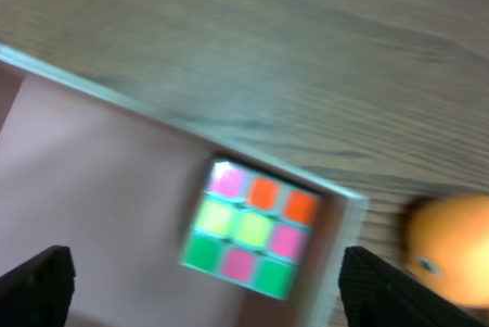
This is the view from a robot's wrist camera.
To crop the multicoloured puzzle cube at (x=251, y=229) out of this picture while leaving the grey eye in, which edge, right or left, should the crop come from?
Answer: Left
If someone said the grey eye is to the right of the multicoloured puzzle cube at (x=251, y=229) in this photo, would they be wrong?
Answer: No
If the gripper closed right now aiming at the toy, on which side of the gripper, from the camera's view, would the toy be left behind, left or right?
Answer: Right
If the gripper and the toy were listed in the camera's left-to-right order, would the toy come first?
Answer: No
